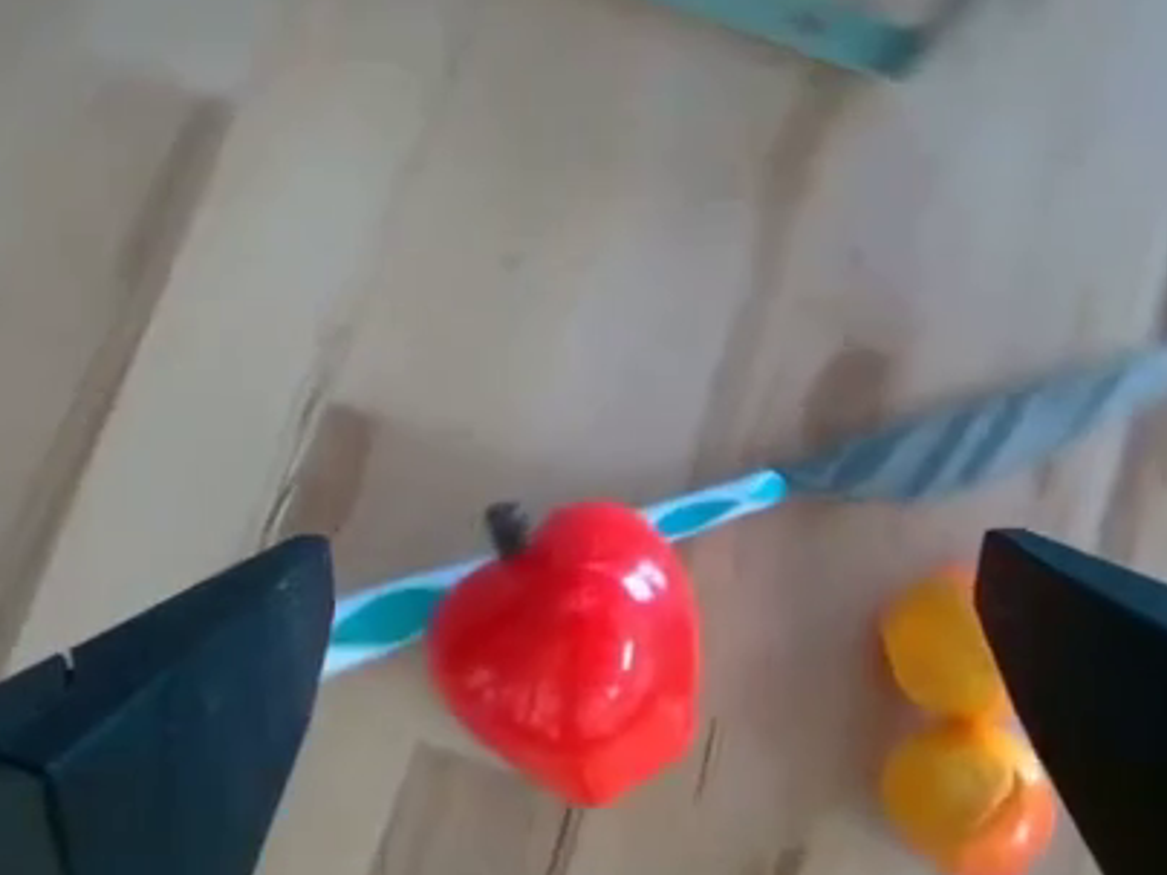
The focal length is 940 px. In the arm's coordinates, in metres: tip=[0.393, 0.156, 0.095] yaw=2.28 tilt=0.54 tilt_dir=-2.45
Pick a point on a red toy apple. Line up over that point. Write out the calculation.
Red toy apple: pixel (567, 642)
Spot straight below the gripper: (631, 567)
Error right in the image ≈ -0.012 m
Error up in the image ≈ -0.014 m
Image right, in the arm's axes = (cos(yaw), sin(yaw)) = (cos(2.28), sin(2.28)) = (-0.651, 0.759)
Image up, in the arm's axes = (-sin(yaw), cos(yaw)) = (-0.759, -0.651)
Move = error right · image right + error up · image up = -0.012 · (-0.651, 0.759) + (-0.014) · (-0.759, -0.651) = (0.018, 0.000) m
Goal = tip + move = (0.393, 0.156) + (0.018, 0.000) = (0.411, 0.156) m
Length of the move = √(0.018² + 0.000²) = 0.018 m
Lined up before the move (within 0.02 m)? 0.018 < 0.02, so yes
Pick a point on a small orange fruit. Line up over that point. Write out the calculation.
Small orange fruit: pixel (957, 734)
Spot straight below the gripper: (631, 567)
Error right in the image ≈ 0.066 m
Error up in the image ≈ -0.033 m
Image right, in the arm's axes = (cos(yaw), sin(yaw)) = (cos(2.28), sin(2.28)) = (-0.651, 0.759)
Image up, in the arm's axes = (-sin(yaw), cos(yaw)) = (-0.759, -0.651)
Move = error right · image right + error up · image up = 0.066 · (-0.651, 0.759) + (-0.033) · (-0.759, -0.651) = (-0.018, 0.072) m
Goal = tip + move = (0.393, 0.156) + (-0.018, 0.072) = (0.375, 0.228) m
Length of the move = √((-0.018)² + 0.072²) = 0.074 m
Lined up before the move (within 0.02 m)? 0.074 ≥ 0.02, so no
